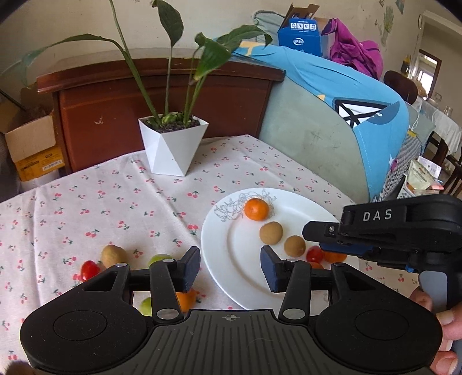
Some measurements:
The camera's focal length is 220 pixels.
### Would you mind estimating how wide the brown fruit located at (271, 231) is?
The brown fruit located at (271, 231): about 2.9 cm.

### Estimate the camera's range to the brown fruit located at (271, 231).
24.9 cm, roughly.

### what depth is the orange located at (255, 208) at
Depth: 27.0 cm.

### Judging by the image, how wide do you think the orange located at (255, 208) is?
Around 3.3 cm, I'd say.

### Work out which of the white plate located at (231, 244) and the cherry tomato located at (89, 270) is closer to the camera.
Should be the cherry tomato.

